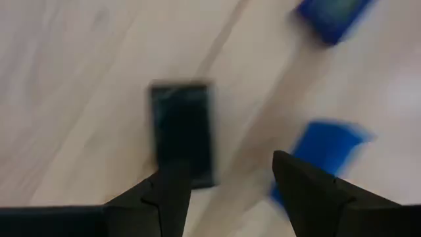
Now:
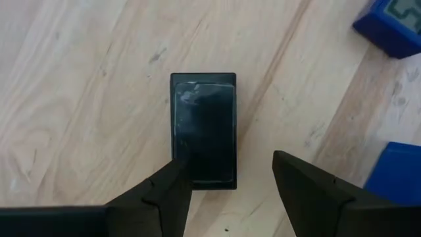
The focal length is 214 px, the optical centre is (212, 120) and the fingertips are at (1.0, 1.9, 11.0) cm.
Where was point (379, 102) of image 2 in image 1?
[310, 84]
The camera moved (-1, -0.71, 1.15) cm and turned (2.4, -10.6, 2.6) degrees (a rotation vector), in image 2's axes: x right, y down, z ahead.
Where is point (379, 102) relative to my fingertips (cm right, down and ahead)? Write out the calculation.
In image 1: (310, 84)
Lens distortion: too large to triangulate
Depth by eye ≈ 12.3 cm
Right of the camera ≈ 9.8 cm
Down from the camera ≈ -1.1 cm
From the fingertips = (right, down, depth) − fingertips = (9.8, -1.1, 12.3) − (1.0, 1.9, 11.0) = (8.8, -3.0, 1.3) cm
Is that point where the fingertips would close? no
